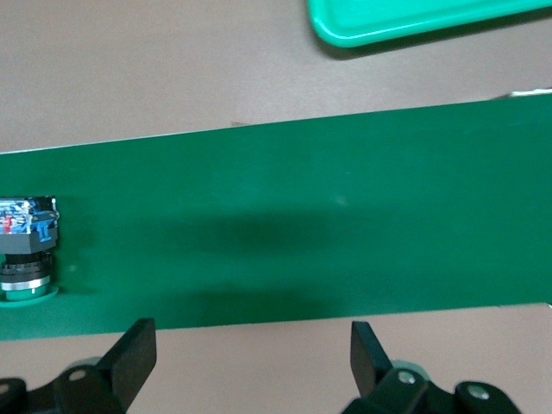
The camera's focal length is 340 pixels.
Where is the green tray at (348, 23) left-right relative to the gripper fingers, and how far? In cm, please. 7.2cm to the right
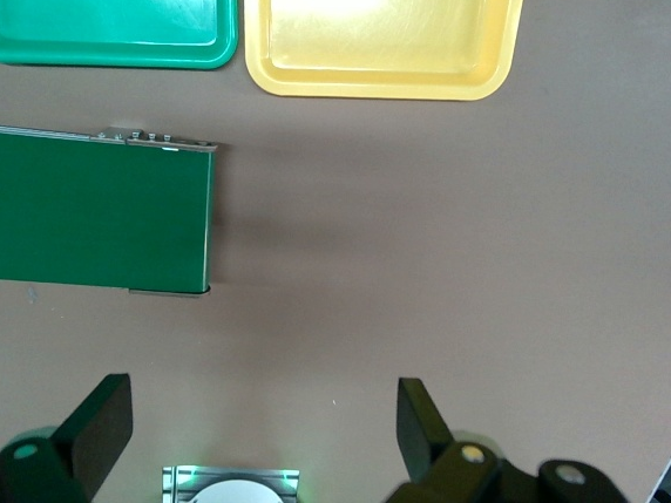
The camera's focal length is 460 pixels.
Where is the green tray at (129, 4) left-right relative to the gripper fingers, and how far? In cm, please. 15.0cm to the left
